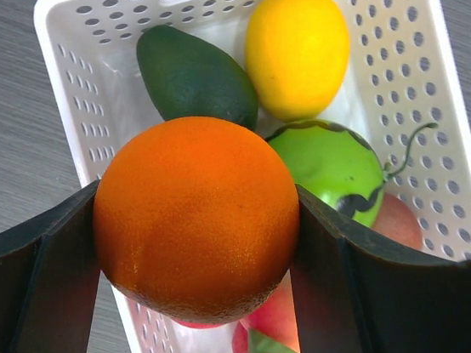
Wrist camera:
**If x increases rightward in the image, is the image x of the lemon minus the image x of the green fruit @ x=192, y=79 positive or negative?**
positive

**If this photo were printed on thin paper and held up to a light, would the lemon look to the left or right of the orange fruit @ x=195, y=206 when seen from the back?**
left

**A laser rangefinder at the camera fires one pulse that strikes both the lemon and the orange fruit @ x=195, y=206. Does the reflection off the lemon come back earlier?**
no

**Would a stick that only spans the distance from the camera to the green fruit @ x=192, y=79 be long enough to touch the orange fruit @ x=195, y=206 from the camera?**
yes

